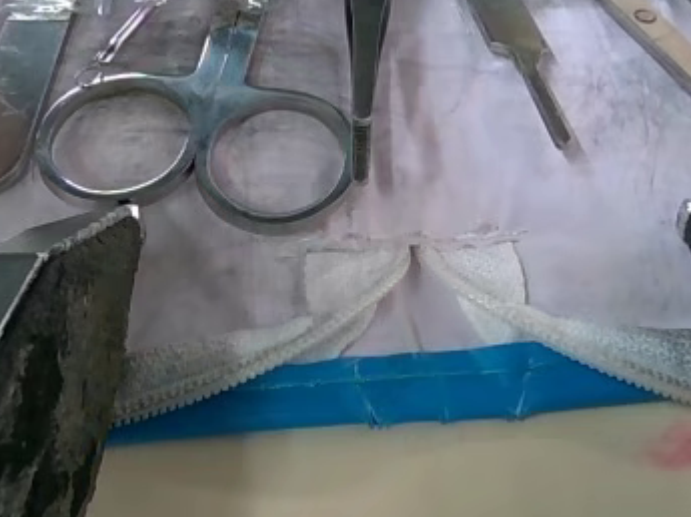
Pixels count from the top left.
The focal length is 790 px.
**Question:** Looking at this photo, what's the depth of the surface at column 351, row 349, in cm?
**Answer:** 9.4 cm or so.

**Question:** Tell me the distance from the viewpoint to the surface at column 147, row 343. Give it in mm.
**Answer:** The surface at column 147, row 343 sits about 94 mm away.

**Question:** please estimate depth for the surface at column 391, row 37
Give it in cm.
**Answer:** That's 12.2 cm.

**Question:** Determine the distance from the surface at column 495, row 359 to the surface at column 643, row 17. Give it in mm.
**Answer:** I'd say 66 mm.

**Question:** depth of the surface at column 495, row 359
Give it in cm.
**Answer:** Close to 9.3 cm.

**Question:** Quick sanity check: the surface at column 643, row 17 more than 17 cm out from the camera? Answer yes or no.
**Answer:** no

